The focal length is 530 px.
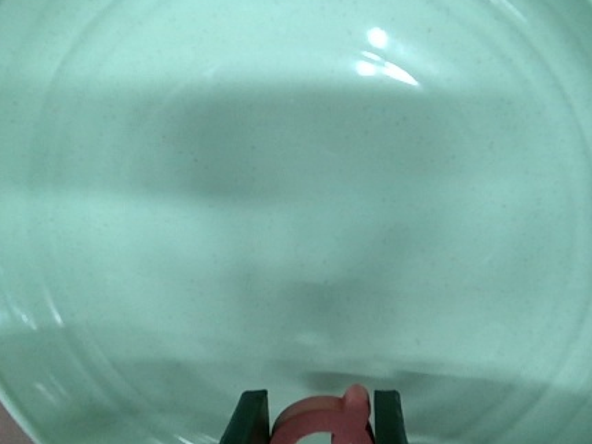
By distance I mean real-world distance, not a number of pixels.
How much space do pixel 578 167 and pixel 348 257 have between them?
6.8cm

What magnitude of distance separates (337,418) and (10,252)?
4.31 inches

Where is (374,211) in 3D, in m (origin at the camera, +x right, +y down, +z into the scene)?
(0.022, -0.003, 0.150)

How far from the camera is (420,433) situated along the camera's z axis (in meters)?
0.16

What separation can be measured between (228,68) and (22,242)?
83 mm

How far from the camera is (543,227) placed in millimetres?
138

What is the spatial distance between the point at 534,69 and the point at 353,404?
9.9 cm

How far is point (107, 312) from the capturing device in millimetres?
178

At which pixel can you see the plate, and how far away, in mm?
(311,169), 151 mm

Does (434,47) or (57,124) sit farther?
(57,124)

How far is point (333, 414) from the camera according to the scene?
14.0cm

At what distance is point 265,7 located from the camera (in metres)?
0.14

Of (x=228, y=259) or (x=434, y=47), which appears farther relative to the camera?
(x=228, y=259)

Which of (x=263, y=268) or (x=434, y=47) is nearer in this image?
(x=434, y=47)

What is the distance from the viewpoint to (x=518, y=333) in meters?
0.15

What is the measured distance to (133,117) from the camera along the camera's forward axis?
0.16 m

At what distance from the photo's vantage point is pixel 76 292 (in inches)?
6.98

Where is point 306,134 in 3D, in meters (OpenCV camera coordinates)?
(0.003, -0.024, 0.149)
